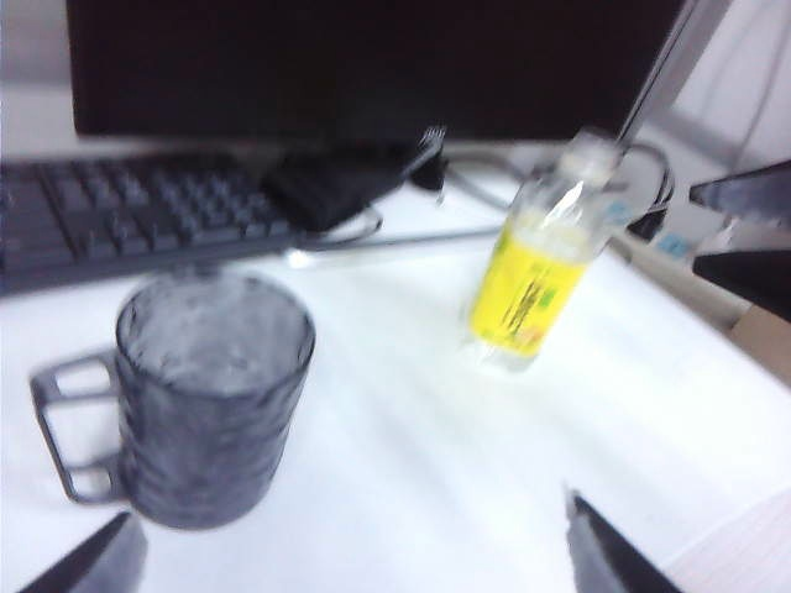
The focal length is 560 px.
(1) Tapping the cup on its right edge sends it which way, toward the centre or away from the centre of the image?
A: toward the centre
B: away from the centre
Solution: B
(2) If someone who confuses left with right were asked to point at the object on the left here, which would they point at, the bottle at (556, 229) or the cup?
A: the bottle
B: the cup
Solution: A
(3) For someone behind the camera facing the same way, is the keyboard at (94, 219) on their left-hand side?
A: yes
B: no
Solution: A
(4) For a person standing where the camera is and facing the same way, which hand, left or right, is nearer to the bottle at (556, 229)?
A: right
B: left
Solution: A
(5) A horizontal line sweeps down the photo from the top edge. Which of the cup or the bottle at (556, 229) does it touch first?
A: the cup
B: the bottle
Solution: B
